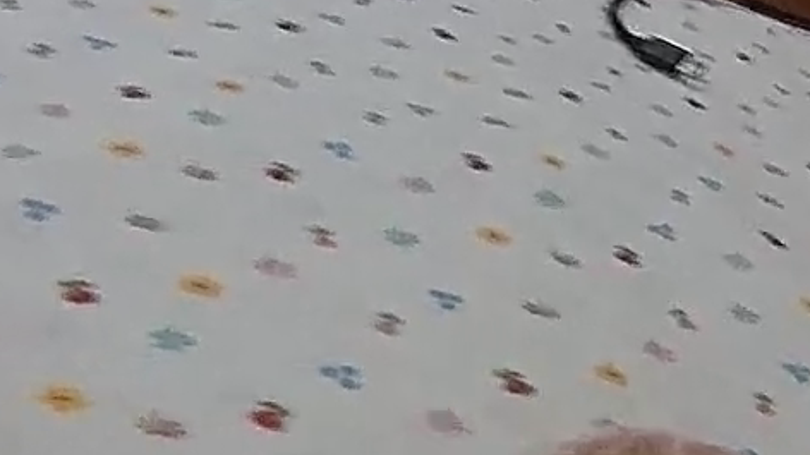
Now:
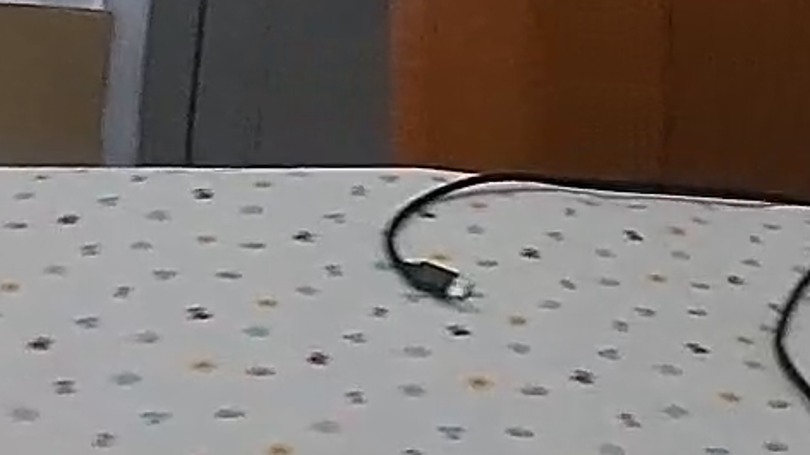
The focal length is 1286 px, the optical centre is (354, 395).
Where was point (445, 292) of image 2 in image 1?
[674, 69]
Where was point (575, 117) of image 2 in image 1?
out of view
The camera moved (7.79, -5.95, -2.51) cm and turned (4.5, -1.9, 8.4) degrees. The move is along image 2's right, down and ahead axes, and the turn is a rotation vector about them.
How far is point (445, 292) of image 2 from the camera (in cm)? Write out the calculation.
Same point in image 1: (674, 69)
Lens distortion: too large to triangulate
Estimated depth ≈ 46.1 cm
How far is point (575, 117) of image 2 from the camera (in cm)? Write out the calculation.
Same point in image 1: out of view, so can't triangulate
Estimated depth ≈ 66.3 cm
